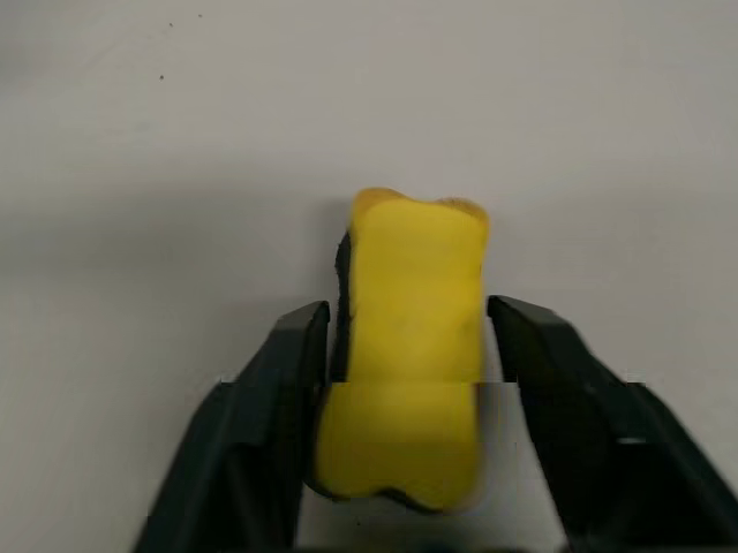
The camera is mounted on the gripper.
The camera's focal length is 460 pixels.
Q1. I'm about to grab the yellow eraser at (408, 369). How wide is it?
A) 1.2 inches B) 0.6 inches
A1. A

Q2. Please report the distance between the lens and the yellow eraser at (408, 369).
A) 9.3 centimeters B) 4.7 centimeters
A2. A

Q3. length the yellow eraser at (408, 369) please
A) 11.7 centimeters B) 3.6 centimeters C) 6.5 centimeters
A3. C

